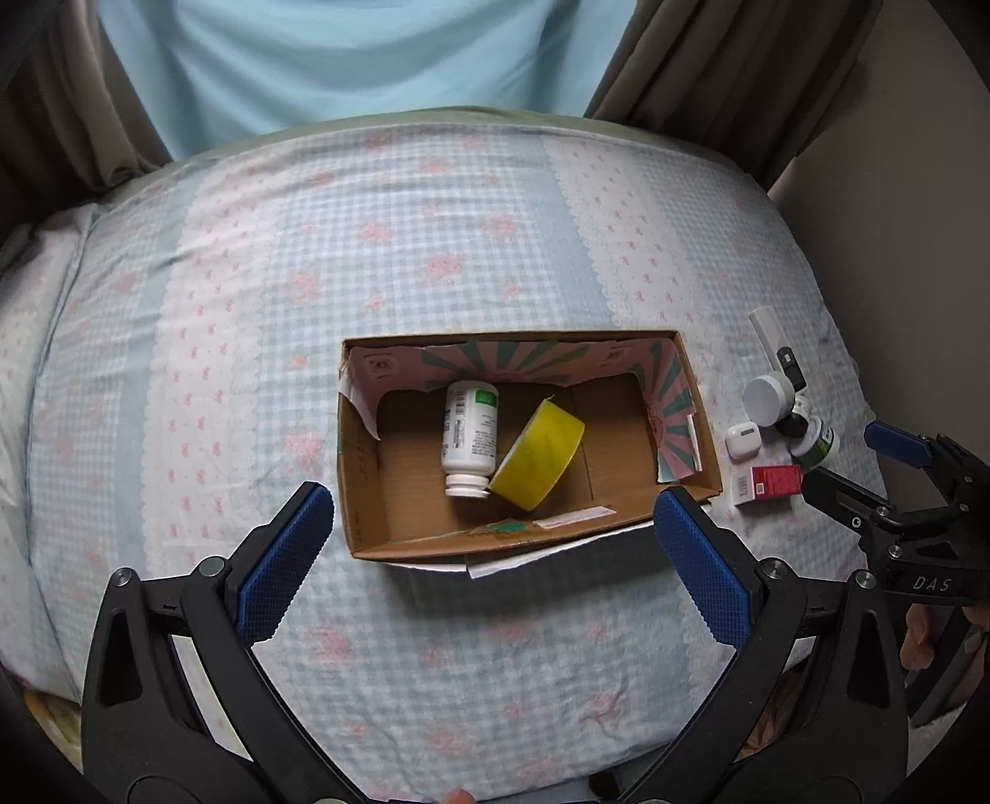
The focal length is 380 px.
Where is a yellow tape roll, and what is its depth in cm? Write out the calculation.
Location: (548, 442)
Endpoints: (511, 501), (567, 412)
Apparent size = √((567 - 511)² + (501 - 412)²) = 105 px
True size ≈ 8.7 cm
Depth = focal length × true size / apparent size = 380 × 8.7 / 105 = 31.5 cm
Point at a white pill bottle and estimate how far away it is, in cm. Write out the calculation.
Location: (472, 403)
Endpoints: (467, 496), (471, 380)
Apparent size = √((471 - 467)² + (496 - 380)²) = 116 px
True size ≈ 10.6 cm
Depth = focal length × true size / apparent size = 380 × 10.6 / 116 = 34.7 cm
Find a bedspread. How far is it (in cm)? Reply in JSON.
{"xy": [187, 389], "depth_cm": 34.3}
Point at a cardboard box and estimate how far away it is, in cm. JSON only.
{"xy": [400, 514], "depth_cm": 33.9}
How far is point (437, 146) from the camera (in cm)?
53.5
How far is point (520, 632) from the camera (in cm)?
31.0
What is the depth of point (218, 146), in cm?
65.8
